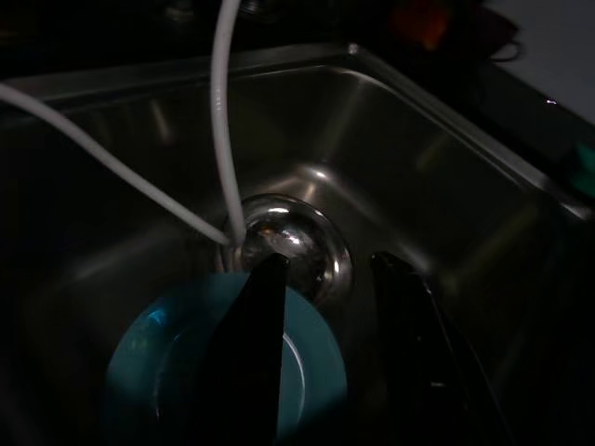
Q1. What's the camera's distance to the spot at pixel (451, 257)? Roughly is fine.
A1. 51 cm

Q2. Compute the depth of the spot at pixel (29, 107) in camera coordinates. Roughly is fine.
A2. 23 cm

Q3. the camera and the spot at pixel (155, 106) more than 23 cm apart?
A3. yep

